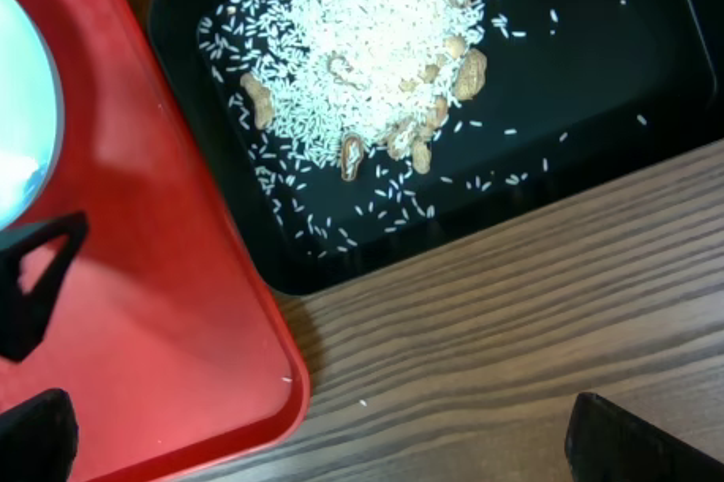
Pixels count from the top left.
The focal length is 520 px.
1. Is the black tray located at [675, 56] within a radius of 60cm around the gripper fingertips? Answer yes or no.
yes
